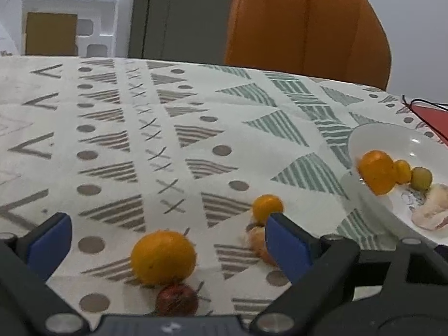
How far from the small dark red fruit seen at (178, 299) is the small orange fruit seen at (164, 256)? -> 2.7 cm
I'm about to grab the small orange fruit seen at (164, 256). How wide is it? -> 4.0 cm
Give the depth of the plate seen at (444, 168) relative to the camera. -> 33.4 cm
